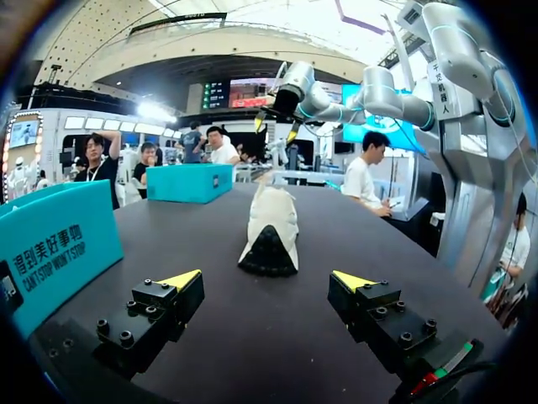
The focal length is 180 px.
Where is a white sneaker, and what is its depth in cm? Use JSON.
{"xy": [270, 228], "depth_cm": 23.1}
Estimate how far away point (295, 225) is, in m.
0.254
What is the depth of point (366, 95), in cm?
45.1
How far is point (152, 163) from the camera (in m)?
1.774
